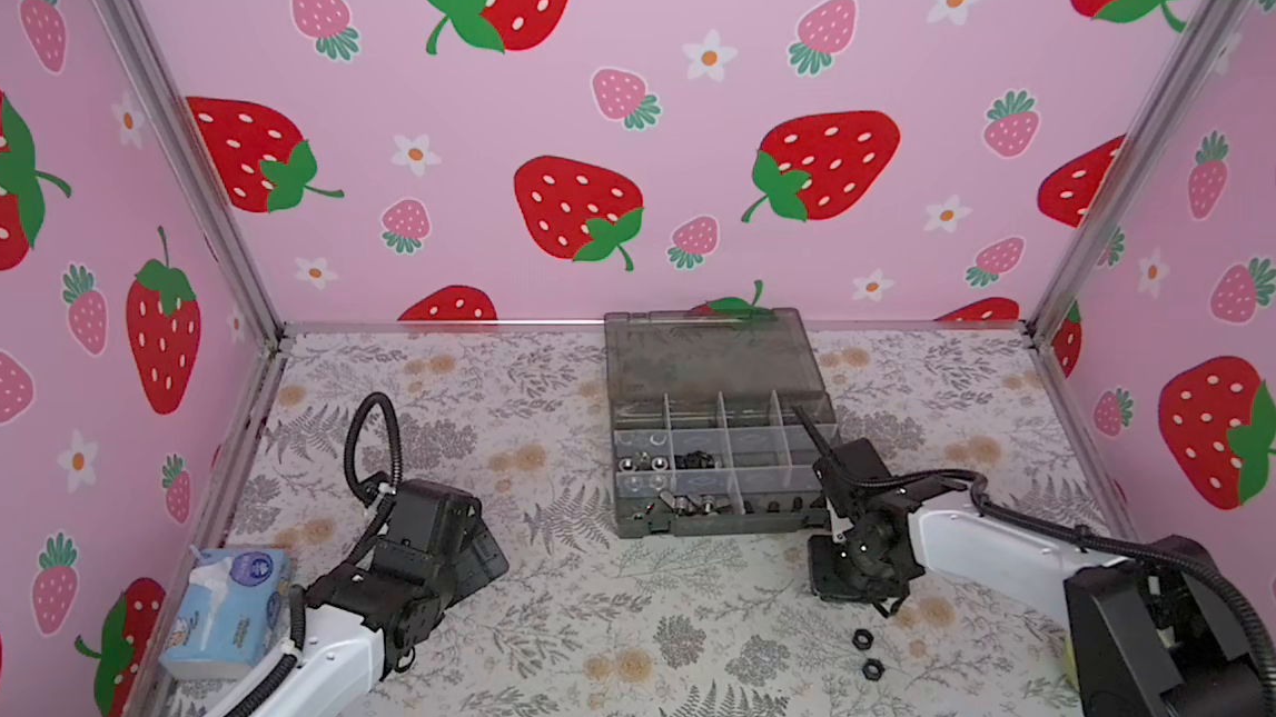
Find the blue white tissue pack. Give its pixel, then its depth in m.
(223, 618), 0.867 m
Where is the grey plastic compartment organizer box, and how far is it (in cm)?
(716, 416), 112.3 cm
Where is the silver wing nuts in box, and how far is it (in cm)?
(684, 507), 102.0 cm
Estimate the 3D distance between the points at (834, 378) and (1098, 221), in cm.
40.4
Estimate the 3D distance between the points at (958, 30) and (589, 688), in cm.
85.2
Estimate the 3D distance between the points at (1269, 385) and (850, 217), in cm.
51.3
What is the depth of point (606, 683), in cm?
89.3
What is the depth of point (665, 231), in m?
1.150
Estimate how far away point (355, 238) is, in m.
1.151
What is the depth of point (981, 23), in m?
0.920
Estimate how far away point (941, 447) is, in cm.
109.9
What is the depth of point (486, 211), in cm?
112.3
